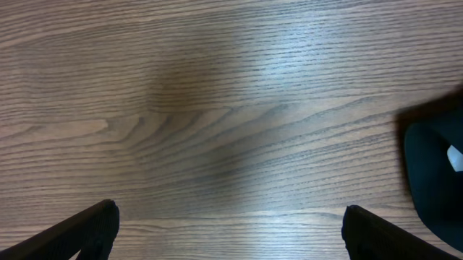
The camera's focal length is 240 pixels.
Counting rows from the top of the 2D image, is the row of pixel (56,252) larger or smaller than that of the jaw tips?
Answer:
larger
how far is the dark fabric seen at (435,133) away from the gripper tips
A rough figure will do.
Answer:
24 cm
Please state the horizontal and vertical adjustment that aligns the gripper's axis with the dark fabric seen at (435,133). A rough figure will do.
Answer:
right by 20 cm, then down by 3 cm
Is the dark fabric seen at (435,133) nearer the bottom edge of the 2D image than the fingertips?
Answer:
no
